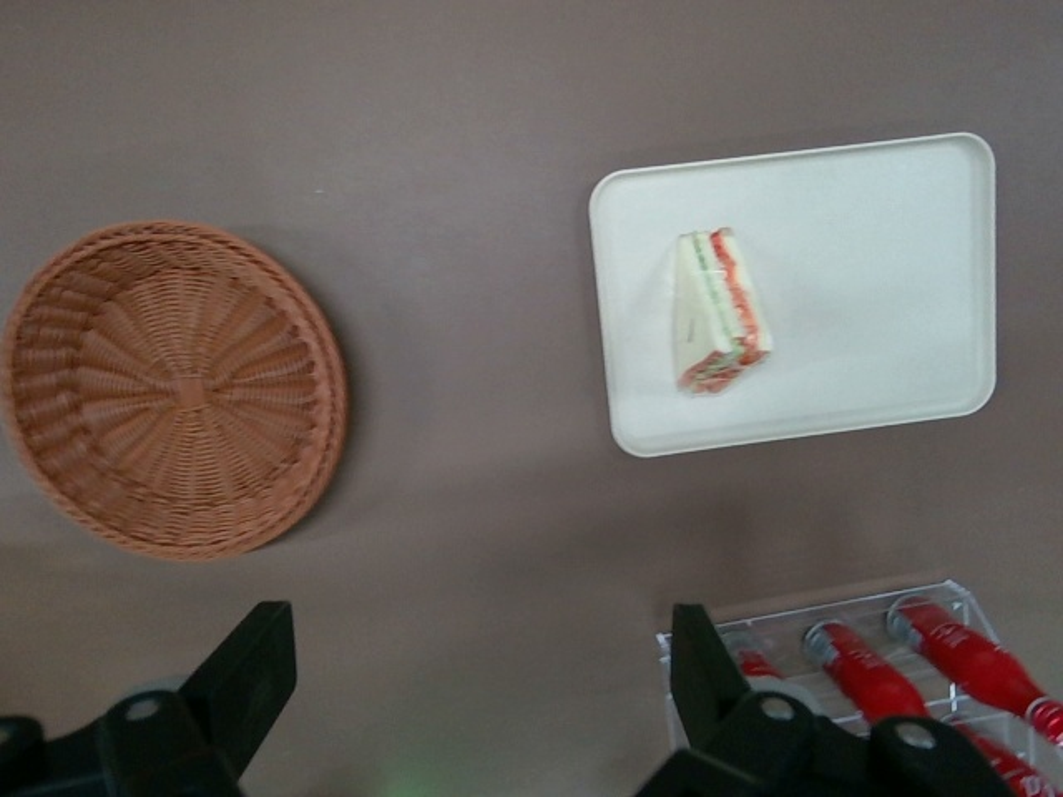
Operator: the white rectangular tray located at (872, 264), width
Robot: 26.3 cm.
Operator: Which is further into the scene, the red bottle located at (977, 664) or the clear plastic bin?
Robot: The clear plastic bin.
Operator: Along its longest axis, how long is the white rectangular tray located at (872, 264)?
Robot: 37.7 cm.
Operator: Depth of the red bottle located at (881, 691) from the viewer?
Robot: 54.0 cm.
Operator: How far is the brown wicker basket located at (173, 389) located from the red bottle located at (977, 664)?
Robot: 73.7 cm.
